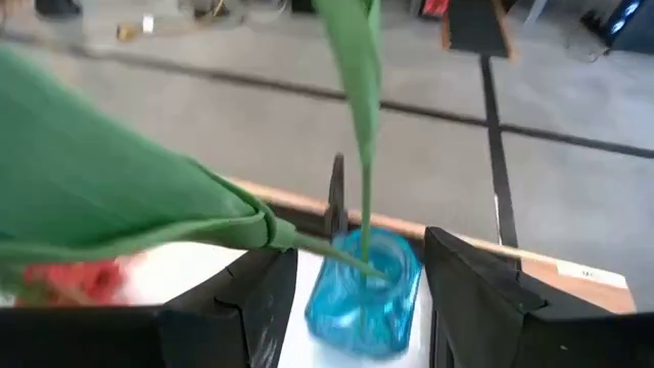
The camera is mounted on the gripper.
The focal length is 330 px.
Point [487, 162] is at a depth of 1.59 m.
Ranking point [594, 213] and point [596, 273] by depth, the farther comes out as point [594, 213].
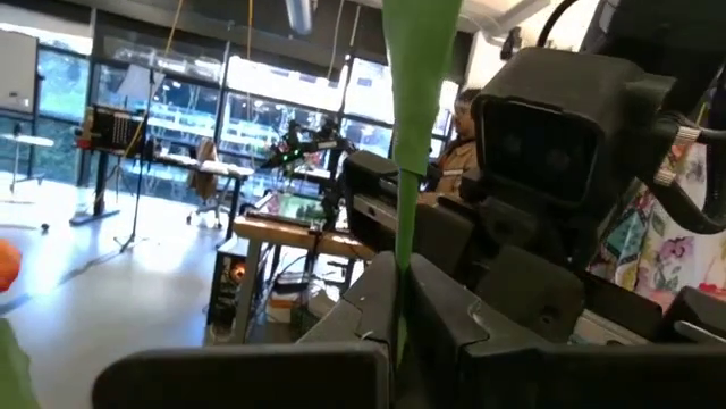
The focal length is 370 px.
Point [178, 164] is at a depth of 3.58 m.
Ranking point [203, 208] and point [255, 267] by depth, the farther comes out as point [203, 208].
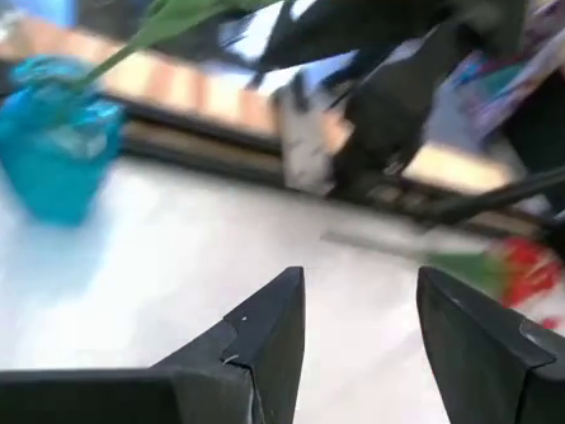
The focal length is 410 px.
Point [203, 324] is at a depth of 0.33 m.
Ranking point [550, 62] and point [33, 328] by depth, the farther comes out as point [550, 62].
